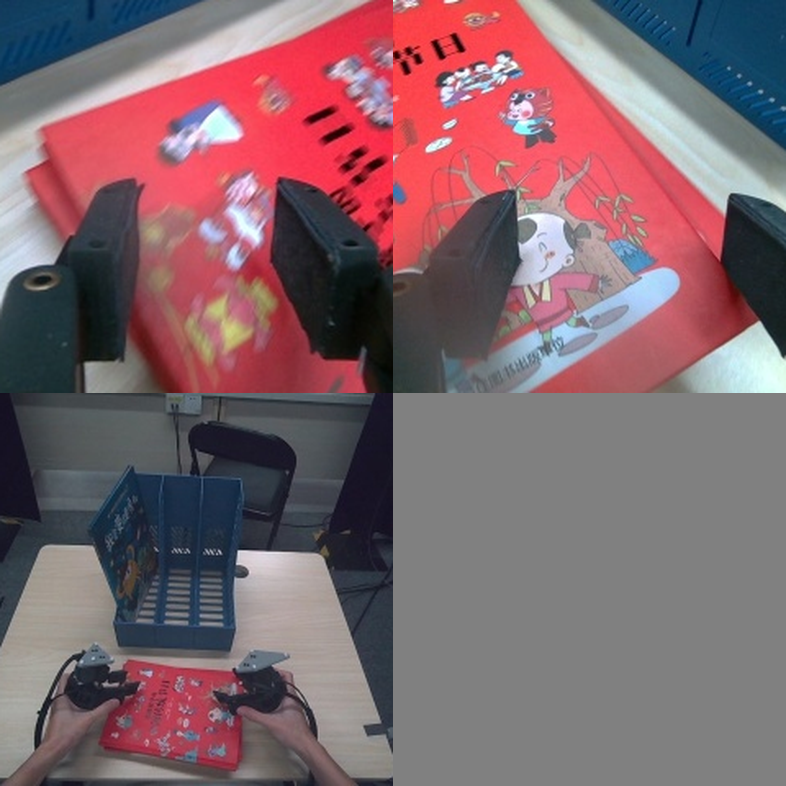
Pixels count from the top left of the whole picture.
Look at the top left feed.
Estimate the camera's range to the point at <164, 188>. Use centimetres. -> 12
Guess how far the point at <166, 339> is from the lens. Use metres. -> 0.11
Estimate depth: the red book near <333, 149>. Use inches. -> 5
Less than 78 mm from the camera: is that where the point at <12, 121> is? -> No
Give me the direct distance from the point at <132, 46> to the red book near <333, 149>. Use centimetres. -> 11
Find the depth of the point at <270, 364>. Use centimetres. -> 10
